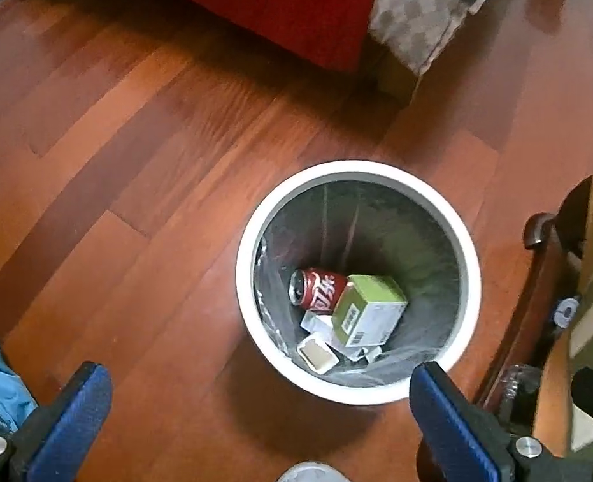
Judging from the image, how far is the spot at pixel (78, 61) from the spot at pixel (355, 322) in cm? Tell me briefly.
Around 94.9 centimetres.
From this vantage point, how far off is the spot at pixel (355, 322) in cm? Tell me briefly.
The depth is 50.7 centimetres.
distance from camera to the spot at pixel (48, 248) in cm? Tell me briefly.
About 64.3 centimetres from the camera.
How much is the distance from the spot at pixel (511, 187) to the spot at pixel (386, 252) in cm? Tell me briefly.
43.5 centimetres
The spot at pixel (74, 211) is how far from the spot at pixel (48, 248) in cm? Tell me briefly.
It comes to 9.2 centimetres.
Where along the depth axis is the spot at pixel (386, 252), counting from the camera in cm? Tell me briefly.
About 51.7 centimetres.
Give me the depth of the spot at pixel (78, 61). Answer in cm. Tell me briefly.
Around 85.0 centimetres.
Depth reading at the spot at pixel (511, 187) in cm? Tell me briefly.
The spot at pixel (511, 187) sits about 74.7 centimetres away.
